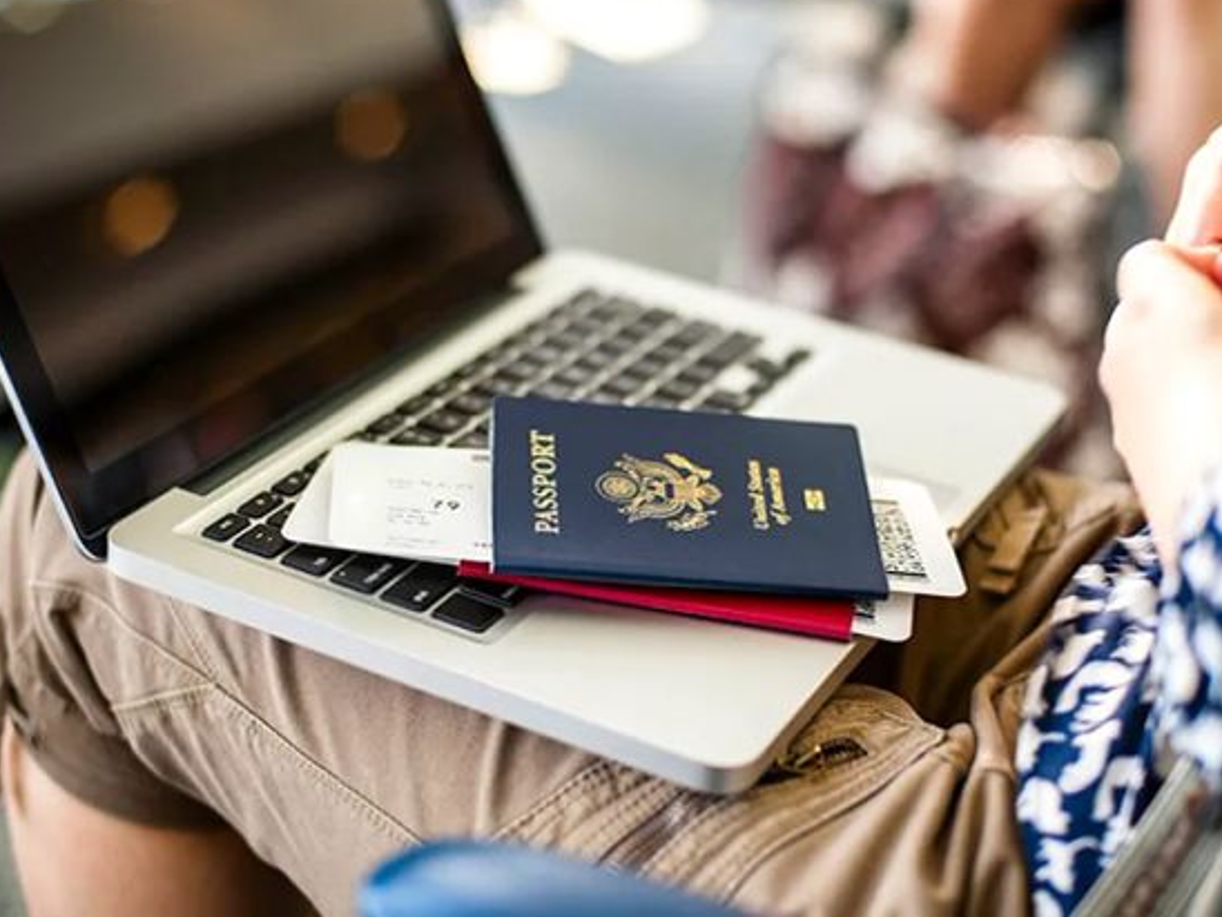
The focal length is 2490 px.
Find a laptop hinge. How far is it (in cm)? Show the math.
Pixel: (337, 400)
Endpoints: (186, 489), (516, 288)
Size in the image = √((516 - 186)² + (489 - 288)²) = 386 px
True size ≈ 14.1 cm
Distance = focal length · true size / size in the image = 2490 · 14.1 / 386 = 91.0 cm
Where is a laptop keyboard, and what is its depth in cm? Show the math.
Pixel: (460, 416)
Endpoints: (273, 563), (741, 331)
Size in the image = √((741 - 273)² + (563 - 331)²) = 522 px
True size ≈ 20.3 cm
Distance = focal length · true size / size in the image = 2490 · 20.3 / 522 = 96.8 cm
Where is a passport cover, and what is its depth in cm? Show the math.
Pixel: (681, 500)
Endpoints: (493, 478), (873, 523)
Size in the image = √((873 - 493)² + (523 - 478)²) = 383 px
True size ≈ 12.7 cm
Distance = focal length · true size / size in the image = 2490 · 12.7 / 383 = 82.6 cm
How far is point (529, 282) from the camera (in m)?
1.046
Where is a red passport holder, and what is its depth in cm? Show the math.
Pixel: (699, 603)
Endpoints: (458, 572), (850, 621)
Size in the image = √((850 - 458)² + (621 - 572)²) = 395 px
True size ≈ 12.7 cm
Distance = focal length · true size / size in the image = 2490 · 12.7 / 395 = 80.1 cm
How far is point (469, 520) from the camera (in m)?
0.819
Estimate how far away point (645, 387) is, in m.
0.967
